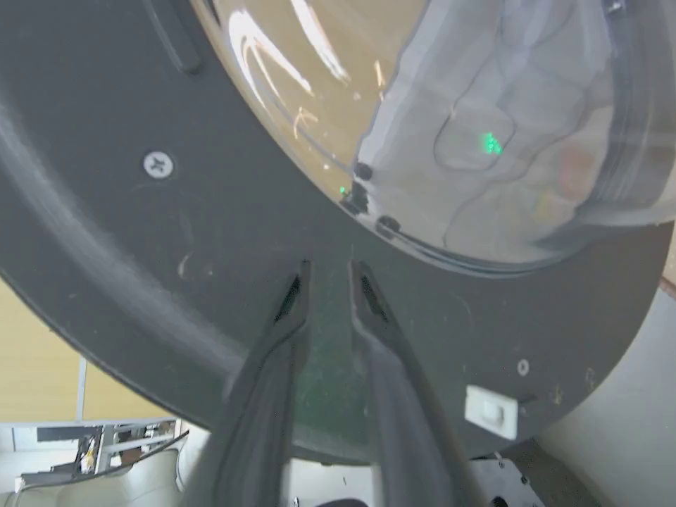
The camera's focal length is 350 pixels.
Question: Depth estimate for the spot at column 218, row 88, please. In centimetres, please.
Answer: 10.7cm

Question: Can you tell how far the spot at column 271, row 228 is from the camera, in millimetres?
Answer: 115mm

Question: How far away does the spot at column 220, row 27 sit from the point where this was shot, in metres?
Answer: 0.107m

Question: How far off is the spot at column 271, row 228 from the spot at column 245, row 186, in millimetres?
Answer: 16mm

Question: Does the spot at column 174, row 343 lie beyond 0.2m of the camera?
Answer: nope

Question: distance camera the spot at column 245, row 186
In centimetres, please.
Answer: 11.1cm

